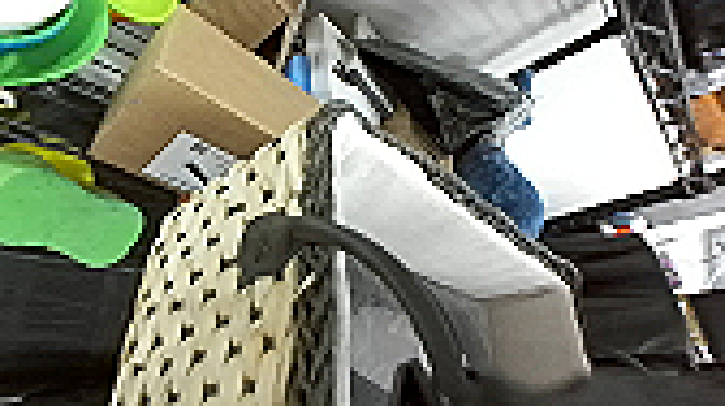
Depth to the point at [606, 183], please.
about 1252 millimeters
